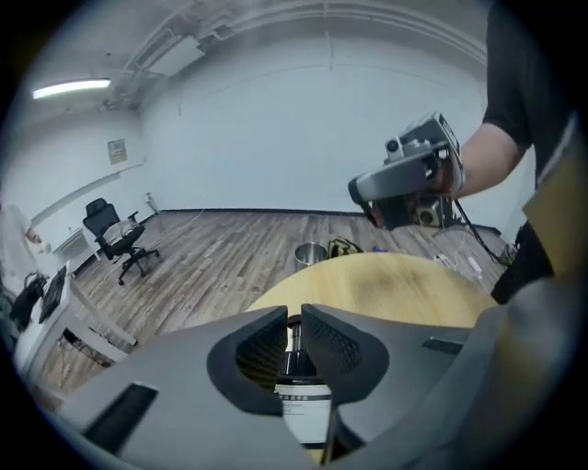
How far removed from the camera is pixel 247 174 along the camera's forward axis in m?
2.17

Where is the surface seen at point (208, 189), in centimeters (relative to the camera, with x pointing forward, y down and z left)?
(246.6, -90.0, 171.7)

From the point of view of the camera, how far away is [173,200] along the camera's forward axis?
110.57 inches

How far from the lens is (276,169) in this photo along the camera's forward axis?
2.05m

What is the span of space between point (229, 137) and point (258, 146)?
0.55 meters

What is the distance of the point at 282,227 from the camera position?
200.7cm

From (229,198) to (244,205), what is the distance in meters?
0.34

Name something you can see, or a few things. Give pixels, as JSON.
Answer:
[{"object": "dark bottle", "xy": [304, 409]}]

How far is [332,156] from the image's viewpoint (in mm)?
1793

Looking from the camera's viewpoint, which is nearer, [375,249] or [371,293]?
[371,293]

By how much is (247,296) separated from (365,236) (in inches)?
59.46

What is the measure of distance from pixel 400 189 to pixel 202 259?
1.82 meters

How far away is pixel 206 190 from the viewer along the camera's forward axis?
2482 mm

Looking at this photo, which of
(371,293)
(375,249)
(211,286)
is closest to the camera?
(371,293)

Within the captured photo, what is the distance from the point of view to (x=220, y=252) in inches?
61.84

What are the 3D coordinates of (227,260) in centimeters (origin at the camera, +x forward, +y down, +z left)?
(144.2, 28.6, 72.9)

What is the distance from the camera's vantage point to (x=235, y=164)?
2100mm

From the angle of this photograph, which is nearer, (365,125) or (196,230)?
(365,125)
